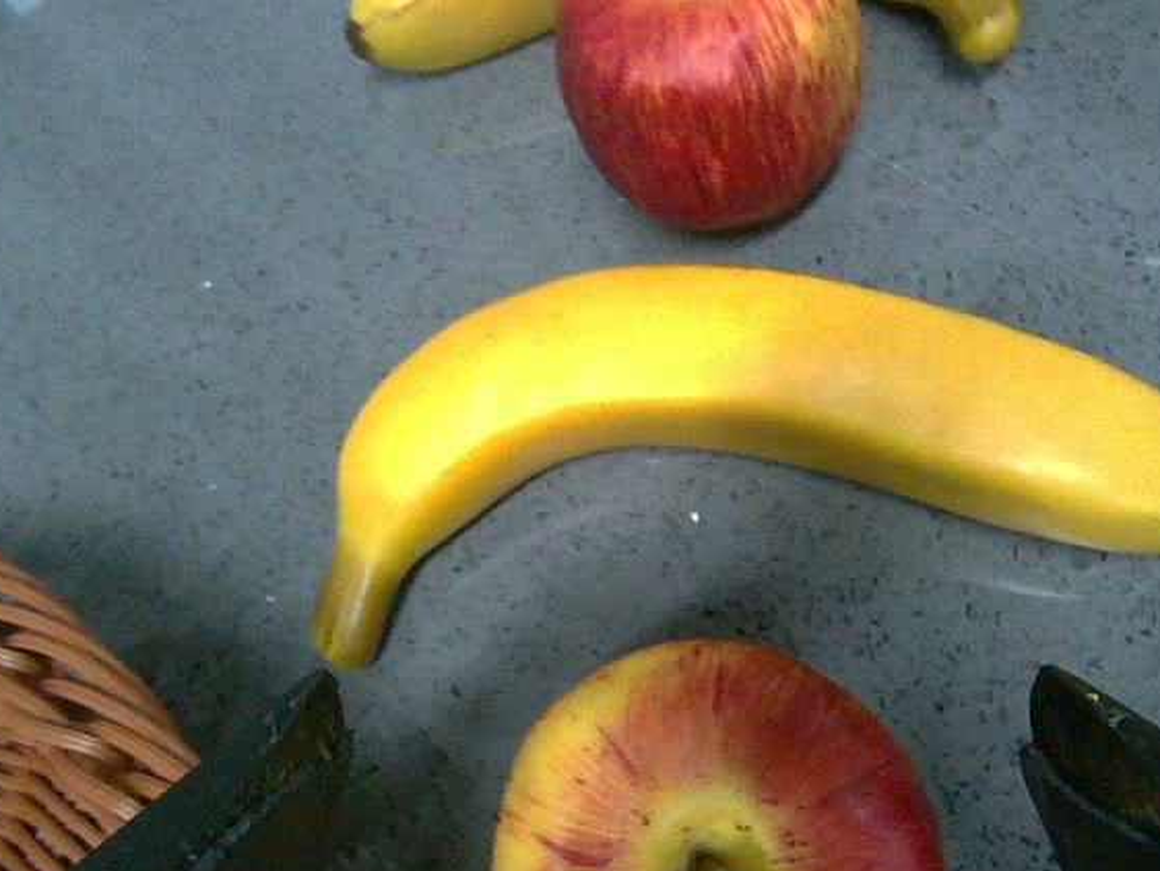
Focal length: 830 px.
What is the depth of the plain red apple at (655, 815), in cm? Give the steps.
Actual size: about 6.0 cm
Edge pixels: (500, 815), (933, 815)
Apparent size = 933 - 500 = 433 px
Depth = focal length * actual size / apparent size = 830 * 6.0 / 433 = 11.5 cm
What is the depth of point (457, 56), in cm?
26.3
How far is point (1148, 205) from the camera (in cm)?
19.4
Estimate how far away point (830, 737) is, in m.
0.110
